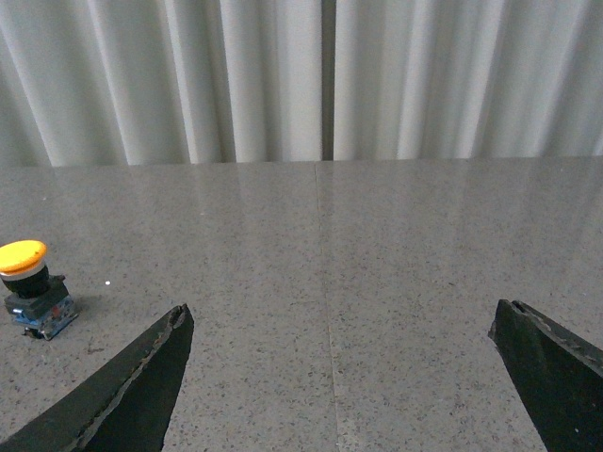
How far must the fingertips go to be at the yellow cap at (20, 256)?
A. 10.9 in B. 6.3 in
A
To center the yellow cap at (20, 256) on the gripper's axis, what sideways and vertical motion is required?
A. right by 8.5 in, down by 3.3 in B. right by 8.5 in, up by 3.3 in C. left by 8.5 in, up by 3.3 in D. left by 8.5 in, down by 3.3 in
D
